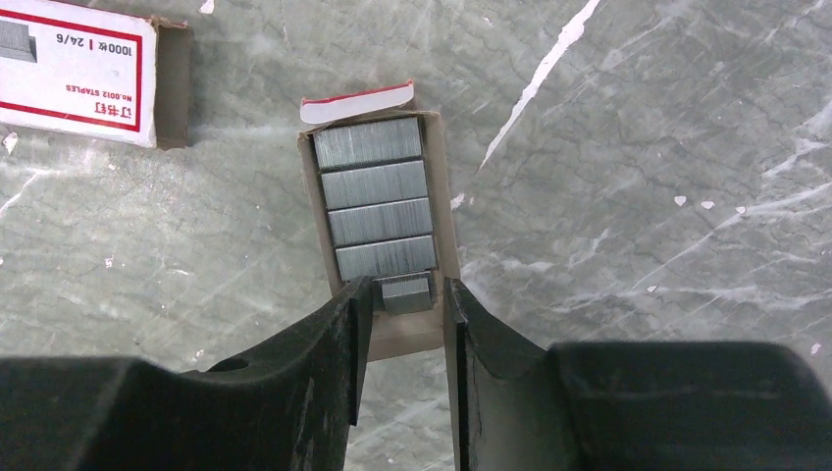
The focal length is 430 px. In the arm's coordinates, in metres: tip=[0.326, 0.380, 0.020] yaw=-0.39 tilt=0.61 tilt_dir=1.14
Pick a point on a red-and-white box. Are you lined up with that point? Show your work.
Red-and-white box: at (87, 85)
Spot straight below the gripper: (407, 282)
Error right in the picture ≈ -0.091 m
Error up in the picture ≈ 0.066 m
Picture right, in the arm's axes = (cos(yaw), sin(yaw)) = (cos(-0.39), sin(-0.39)) = (0.925, -0.380)
Picture up, in the arm's axes = (-sin(yaw), cos(yaw)) = (0.380, 0.925)
Move = error right · picture right + error up · picture up = -0.091 · (0.925, -0.380) + 0.066 · (0.380, 0.925) = (-0.059, 0.096) m
Goal = tip + move = (0.326, 0.380) + (-0.059, 0.096) = (0.267, 0.476) m
Distance to move = √((-0.059)² + 0.096²) = 0.113 m
Lined up (within 0.02 m)? 0.113 ≥ 0.02, so no
